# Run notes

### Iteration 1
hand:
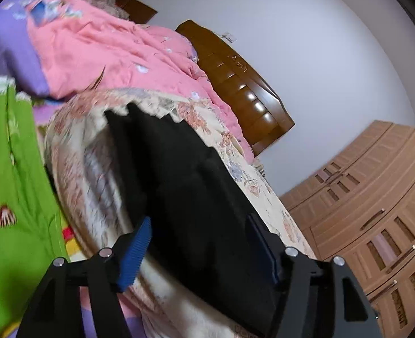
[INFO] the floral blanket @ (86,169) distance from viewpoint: 5 inches.
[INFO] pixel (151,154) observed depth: 5 inches.
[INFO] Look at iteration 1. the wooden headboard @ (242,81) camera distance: 64 inches.

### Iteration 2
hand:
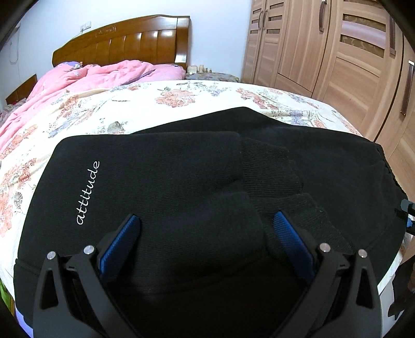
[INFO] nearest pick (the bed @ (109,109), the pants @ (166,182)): The pants.
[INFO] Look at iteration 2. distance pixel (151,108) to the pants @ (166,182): 8 inches.
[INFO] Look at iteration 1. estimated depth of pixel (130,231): 5 inches.
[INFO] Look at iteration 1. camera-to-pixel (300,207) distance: 59 inches.
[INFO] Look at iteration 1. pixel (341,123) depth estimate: 61 inches.
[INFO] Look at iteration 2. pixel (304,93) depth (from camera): 25 inches.
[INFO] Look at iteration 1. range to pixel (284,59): 61 inches.
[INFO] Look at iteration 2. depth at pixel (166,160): 5 inches.
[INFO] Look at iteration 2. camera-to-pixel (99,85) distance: 25 inches.
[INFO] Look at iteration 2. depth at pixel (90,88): 23 inches.
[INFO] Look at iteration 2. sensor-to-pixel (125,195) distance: 4 inches.
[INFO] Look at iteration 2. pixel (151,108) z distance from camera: 11 inches.
